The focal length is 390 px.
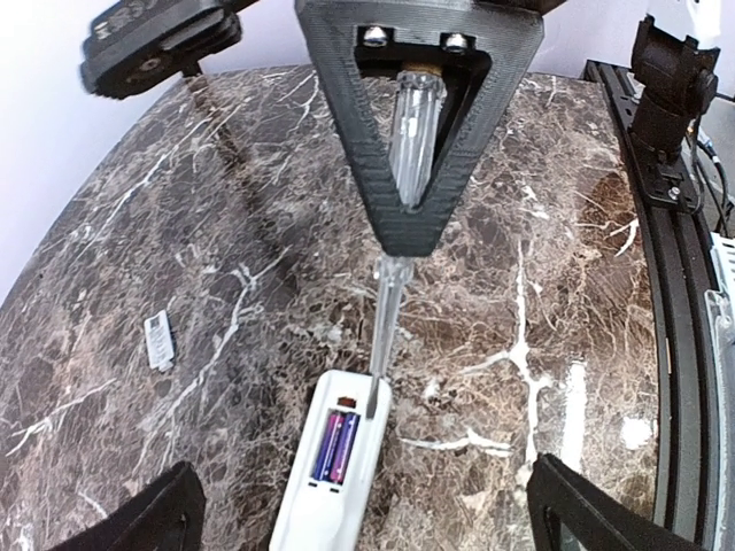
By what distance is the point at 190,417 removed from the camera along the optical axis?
264 millimetres

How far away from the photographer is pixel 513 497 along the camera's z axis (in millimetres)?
203

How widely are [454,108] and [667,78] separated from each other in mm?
313

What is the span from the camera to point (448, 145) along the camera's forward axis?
109 mm

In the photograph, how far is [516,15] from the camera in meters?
0.086

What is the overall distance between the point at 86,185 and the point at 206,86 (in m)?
0.255

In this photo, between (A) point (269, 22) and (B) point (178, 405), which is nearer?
(B) point (178, 405)

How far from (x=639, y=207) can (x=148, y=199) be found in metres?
0.533

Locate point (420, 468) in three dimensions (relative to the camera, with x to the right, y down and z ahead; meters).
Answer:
(0.039, 0.120, 0.224)

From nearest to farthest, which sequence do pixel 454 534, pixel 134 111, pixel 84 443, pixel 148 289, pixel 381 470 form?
1. pixel 454 534
2. pixel 381 470
3. pixel 84 443
4. pixel 148 289
5. pixel 134 111

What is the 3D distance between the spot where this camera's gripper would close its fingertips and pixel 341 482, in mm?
134

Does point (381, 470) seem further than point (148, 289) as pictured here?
No

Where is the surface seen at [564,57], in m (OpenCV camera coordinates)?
(0.320, -0.339, 0.487)

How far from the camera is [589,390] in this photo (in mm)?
230

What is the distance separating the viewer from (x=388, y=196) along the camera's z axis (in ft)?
0.370

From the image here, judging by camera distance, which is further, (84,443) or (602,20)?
(602,20)

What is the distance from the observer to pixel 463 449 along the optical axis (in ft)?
0.743

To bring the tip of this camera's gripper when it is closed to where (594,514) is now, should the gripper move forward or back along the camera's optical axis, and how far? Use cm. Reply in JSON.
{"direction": "back", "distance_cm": 3.3}

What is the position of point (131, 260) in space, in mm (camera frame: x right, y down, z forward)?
(-238, -18, 368)

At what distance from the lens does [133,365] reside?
0.970 ft

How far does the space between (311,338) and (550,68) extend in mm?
546

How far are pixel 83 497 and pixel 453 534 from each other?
0.284 metres

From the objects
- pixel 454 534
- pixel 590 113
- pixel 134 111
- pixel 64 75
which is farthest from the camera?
pixel 134 111

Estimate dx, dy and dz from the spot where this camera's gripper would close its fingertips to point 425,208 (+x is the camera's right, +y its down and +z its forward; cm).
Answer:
(1.8, -7.4, 2.2)

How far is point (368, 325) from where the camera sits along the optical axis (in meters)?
0.286

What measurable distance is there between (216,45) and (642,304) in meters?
0.324

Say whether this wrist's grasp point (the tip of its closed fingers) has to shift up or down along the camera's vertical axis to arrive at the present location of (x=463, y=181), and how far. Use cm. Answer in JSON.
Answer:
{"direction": "up", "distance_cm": 8.2}
